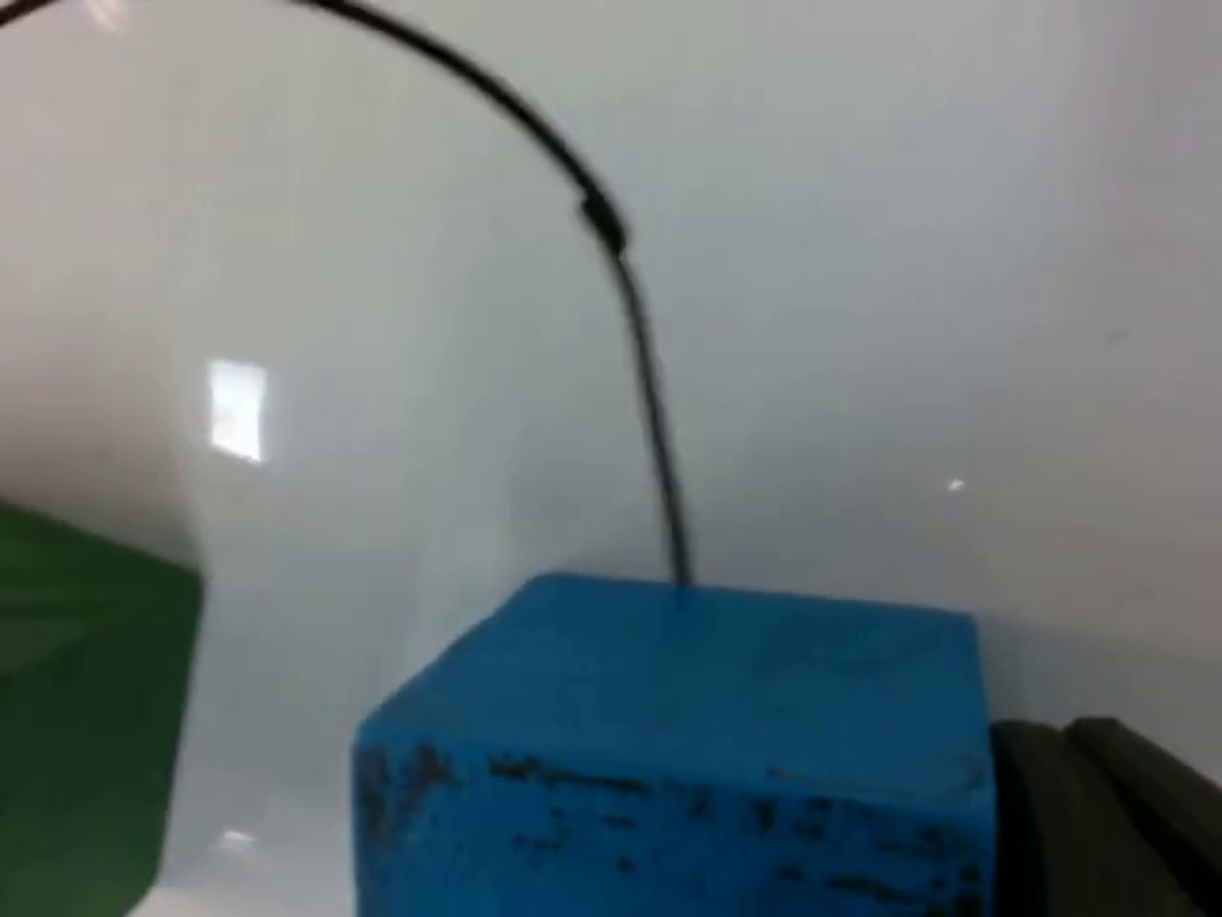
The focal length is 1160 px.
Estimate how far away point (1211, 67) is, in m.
0.115
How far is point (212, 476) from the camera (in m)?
0.154
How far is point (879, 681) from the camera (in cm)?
11.0
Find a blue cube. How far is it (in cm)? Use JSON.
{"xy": [638, 749], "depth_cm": 9.5}
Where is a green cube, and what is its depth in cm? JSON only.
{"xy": [100, 619], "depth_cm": 13.9}
